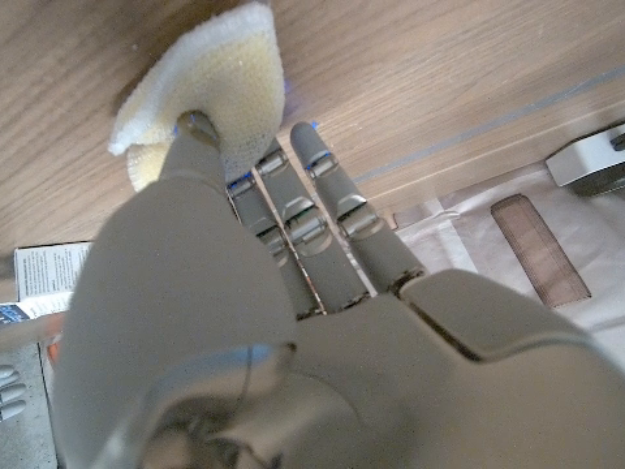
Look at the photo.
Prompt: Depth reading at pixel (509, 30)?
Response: Maybe 0.172 metres.

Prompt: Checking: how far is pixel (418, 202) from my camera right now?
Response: Around 0.521 metres.

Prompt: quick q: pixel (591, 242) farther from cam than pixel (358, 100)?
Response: Yes.

